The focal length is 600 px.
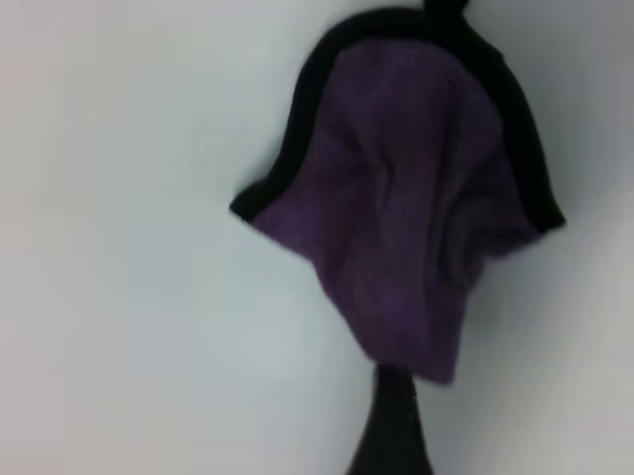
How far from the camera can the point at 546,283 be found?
25.5cm

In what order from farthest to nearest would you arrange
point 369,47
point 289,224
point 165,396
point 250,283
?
point 165,396 > point 250,283 > point 289,224 > point 369,47

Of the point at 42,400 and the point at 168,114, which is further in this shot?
the point at 42,400

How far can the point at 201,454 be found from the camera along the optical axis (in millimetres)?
309

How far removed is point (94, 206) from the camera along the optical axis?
24.2 centimetres

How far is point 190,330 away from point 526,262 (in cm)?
14.8

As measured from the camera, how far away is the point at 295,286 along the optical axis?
0.849 feet

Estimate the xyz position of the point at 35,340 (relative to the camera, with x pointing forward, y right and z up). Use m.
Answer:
(0.277, -0.126, -0.045)

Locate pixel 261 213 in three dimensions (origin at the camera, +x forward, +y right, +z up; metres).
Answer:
(0.232, -0.019, 0.011)

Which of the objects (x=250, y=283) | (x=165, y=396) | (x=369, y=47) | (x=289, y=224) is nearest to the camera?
(x=369, y=47)

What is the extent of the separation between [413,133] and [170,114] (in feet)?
0.291

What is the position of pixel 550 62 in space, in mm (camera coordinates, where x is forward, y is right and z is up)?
(210, 82, 62)

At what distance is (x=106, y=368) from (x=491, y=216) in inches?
7.34

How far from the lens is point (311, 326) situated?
0.882 ft

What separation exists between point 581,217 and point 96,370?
223mm

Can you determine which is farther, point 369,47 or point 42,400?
point 42,400

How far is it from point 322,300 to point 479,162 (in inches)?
3.49

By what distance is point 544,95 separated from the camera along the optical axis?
216 mm

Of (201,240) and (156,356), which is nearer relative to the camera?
(201,240)

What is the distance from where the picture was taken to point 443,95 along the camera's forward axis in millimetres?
210

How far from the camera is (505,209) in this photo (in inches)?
8.95

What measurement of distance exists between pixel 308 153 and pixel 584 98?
10.0 centimetres

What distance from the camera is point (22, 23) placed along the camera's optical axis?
20.8 cm
